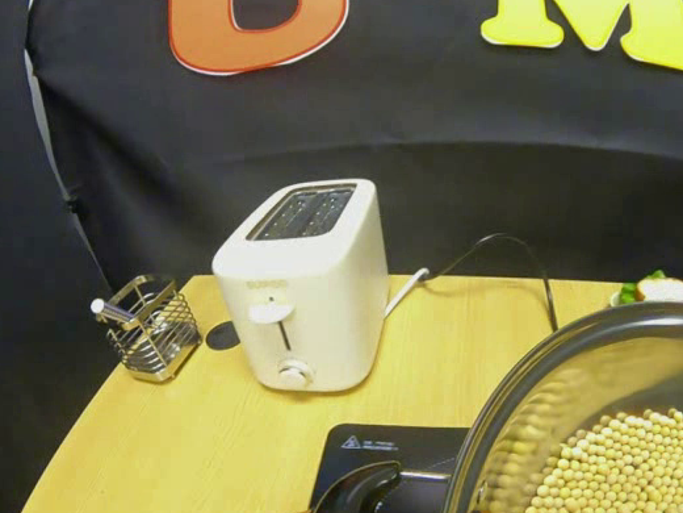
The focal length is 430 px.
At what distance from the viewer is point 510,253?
1.829 ft

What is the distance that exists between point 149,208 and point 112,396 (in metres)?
0.351

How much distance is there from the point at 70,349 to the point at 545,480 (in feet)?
2.468

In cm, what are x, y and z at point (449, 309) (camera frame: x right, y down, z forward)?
(12.4, 6.8, 46.5)

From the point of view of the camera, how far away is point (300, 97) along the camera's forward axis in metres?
0.522

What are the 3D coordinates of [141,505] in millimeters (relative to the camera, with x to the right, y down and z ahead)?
(-184, 222, 269)

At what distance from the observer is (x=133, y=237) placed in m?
0.660

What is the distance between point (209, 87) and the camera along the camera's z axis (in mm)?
528

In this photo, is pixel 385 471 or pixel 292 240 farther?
pixel 292 240

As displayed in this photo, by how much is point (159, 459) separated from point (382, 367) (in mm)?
239

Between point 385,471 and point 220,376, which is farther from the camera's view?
point 220,376

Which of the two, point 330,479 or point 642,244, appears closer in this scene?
point 330,479

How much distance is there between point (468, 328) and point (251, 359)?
231mm

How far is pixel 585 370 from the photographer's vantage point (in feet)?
0.543

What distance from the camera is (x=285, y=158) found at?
1.843 feet

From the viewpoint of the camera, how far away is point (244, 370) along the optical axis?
0.413 meters

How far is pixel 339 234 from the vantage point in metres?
0.333

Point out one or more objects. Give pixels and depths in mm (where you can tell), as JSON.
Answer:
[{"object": "black induction cooktop", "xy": [386, 450], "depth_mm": 253}, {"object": "white toaster", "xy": [301, 279], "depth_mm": 308}, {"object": "wire basket", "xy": [150, 325]}]
